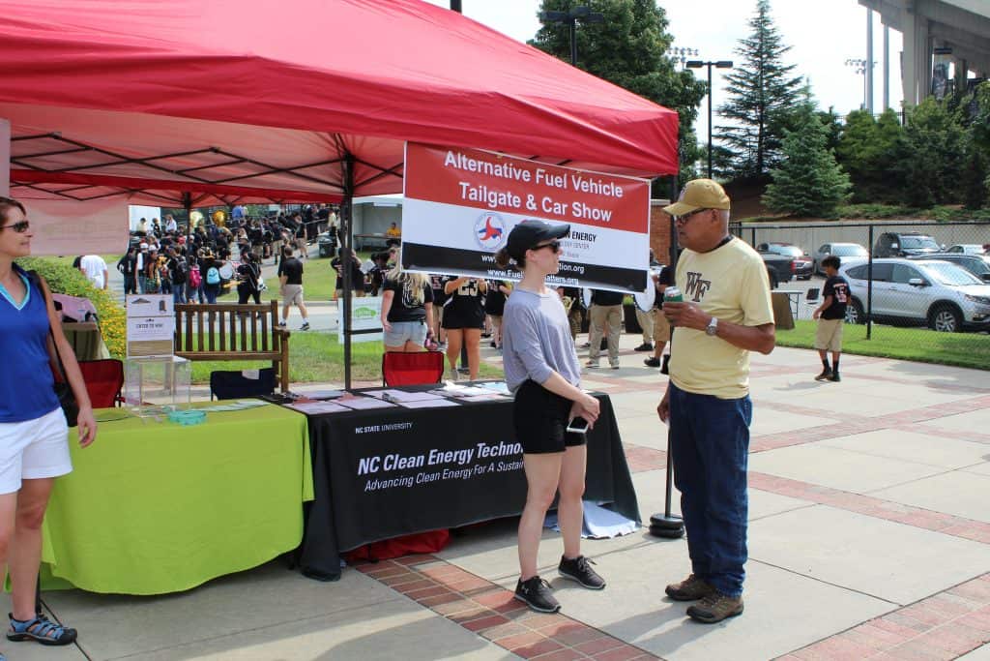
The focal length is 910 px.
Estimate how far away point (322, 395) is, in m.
5.80
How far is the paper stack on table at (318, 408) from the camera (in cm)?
523.0
